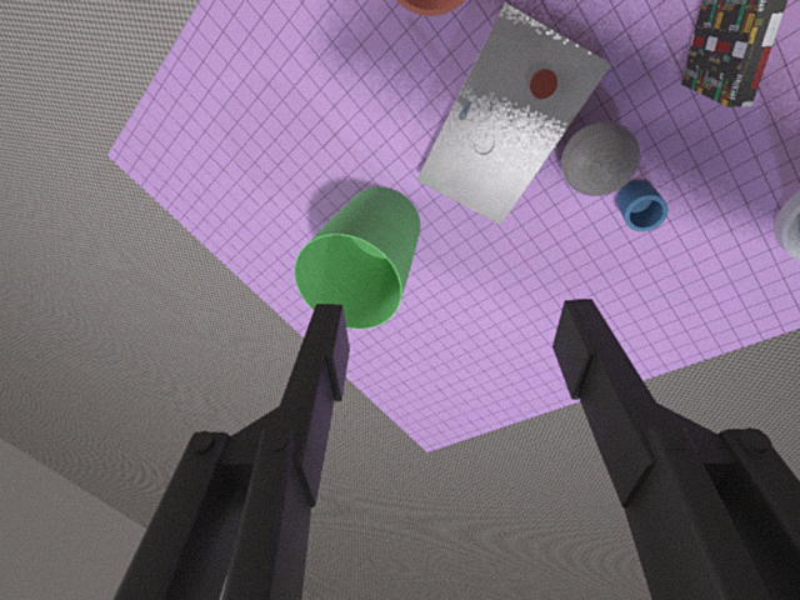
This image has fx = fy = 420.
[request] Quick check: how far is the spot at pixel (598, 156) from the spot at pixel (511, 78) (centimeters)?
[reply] 11
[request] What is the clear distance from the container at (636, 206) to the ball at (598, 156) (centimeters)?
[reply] 2
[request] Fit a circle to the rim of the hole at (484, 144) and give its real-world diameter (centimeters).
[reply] 2
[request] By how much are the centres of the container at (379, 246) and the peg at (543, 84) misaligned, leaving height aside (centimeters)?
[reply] 23
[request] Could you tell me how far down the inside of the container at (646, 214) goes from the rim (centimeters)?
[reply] 4
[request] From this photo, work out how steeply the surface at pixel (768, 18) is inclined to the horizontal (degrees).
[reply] 0
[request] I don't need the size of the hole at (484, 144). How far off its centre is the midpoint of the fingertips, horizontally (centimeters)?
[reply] 4
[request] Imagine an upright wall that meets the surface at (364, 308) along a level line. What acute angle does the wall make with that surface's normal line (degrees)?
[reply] 87
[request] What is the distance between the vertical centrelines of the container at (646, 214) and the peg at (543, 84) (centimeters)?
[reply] 16
